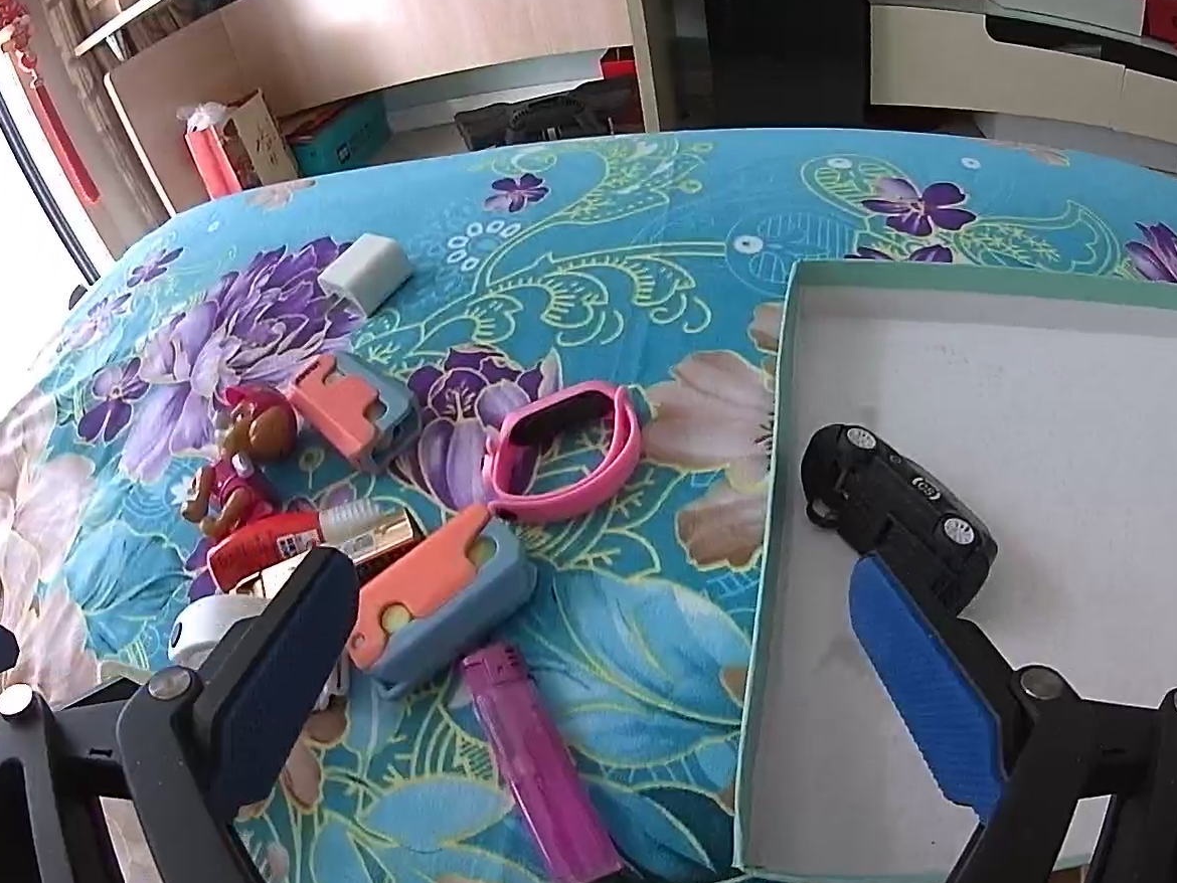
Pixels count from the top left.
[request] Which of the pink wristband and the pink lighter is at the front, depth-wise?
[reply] the pink lighter
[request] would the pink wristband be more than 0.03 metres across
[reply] yes
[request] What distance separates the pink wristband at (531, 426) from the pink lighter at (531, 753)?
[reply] around 0.125 metres
